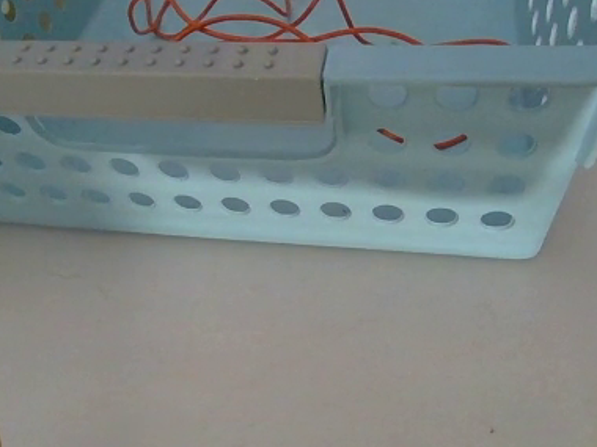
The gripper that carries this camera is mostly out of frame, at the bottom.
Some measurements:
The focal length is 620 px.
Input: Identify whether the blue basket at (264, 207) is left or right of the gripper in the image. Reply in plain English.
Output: To bring the tool in line with the blue basket at (264, 207), nudge it left.
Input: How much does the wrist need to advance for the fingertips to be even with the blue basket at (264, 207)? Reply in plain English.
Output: Looking down the gripper's axis, the fingertips are behind the blue basket at (264, 207) by 8.8 centimetres.
